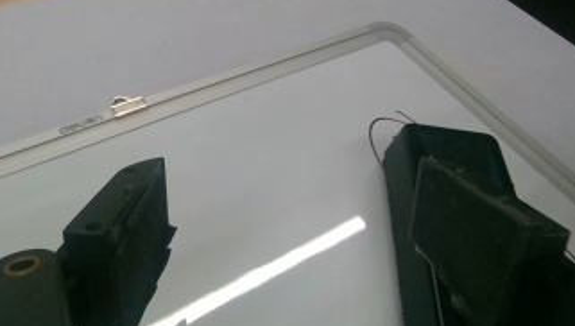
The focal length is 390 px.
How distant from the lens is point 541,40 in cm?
34.1

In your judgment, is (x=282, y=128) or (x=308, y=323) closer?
(x=308, y=323)

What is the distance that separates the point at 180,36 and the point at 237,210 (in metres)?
0.14

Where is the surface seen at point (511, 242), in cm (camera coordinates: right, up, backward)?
(4.1, -1.5, -7.5)

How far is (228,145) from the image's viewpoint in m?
0.21

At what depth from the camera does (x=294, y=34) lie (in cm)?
28.7

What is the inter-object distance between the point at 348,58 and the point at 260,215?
0.445 feet

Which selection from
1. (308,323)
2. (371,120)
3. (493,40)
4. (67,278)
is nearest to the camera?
(67,278)

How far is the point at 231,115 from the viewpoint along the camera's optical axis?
221 mm

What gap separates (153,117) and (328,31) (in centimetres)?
15.4

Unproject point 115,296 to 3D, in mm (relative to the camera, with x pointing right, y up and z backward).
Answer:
(-31, -24, -67)

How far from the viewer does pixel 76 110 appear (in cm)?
21.3

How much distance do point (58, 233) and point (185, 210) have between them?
0.189 feet

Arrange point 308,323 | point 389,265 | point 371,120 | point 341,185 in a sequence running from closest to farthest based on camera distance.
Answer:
point 308,323 < point 389,265 < point 341,185 < point 371,120

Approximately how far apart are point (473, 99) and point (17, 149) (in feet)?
0.88

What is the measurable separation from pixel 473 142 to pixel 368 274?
82 mm

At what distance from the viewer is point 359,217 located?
7.82 inches

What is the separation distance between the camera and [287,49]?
27.6cm

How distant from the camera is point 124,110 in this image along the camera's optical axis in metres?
0.20

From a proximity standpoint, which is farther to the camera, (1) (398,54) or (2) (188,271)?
(1) (398,54)

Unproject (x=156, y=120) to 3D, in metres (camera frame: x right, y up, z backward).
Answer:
(-0.072, 0.023, -0.208)

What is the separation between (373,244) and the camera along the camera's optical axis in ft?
0.63
